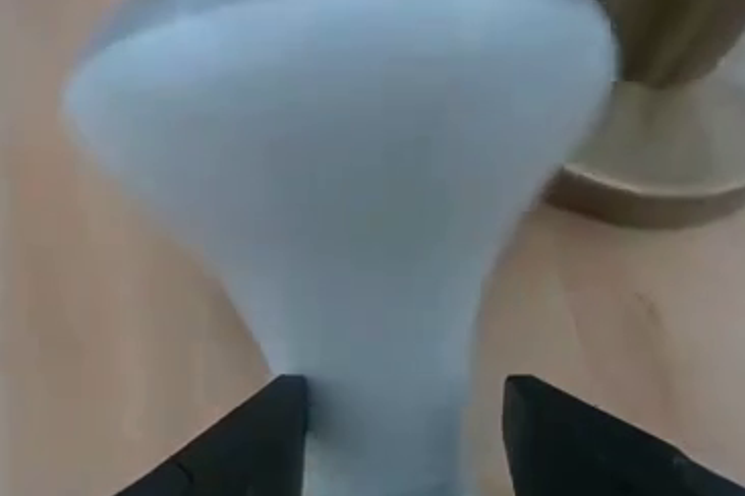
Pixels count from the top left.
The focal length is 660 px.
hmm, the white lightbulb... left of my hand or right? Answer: The answer is left.
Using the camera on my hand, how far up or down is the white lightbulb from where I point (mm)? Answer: You need 49 millimetres up.
